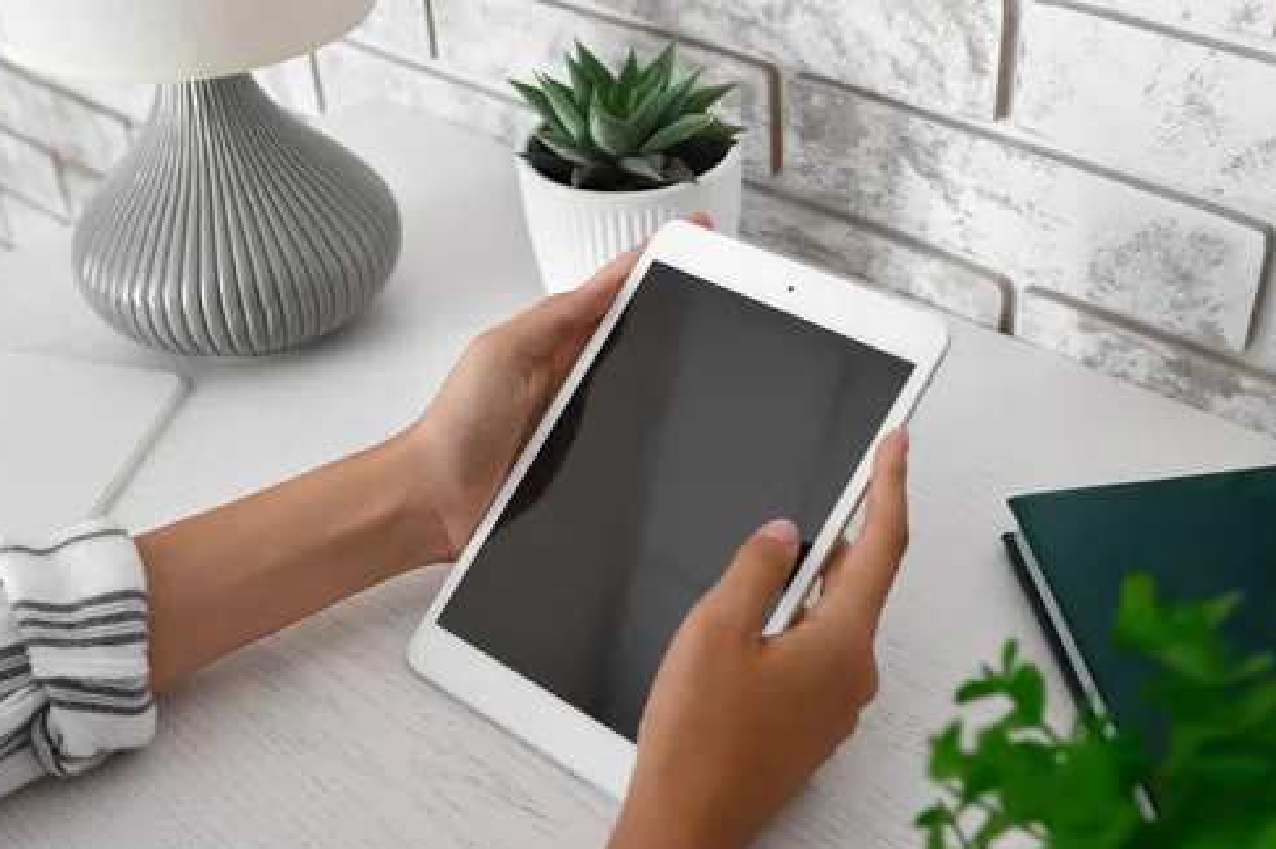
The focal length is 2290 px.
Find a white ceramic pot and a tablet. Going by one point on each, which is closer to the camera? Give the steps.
White ceramic pot: at (617, 218), depth ≈ 88.0 cm
Tablet: at (666, 486), depth ≈ 77.8 cm
Comparison: 77.8 < 88.0
Closer: tablet
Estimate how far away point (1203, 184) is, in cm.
84.2
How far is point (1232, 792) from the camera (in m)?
0.50
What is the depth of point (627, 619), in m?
0.76
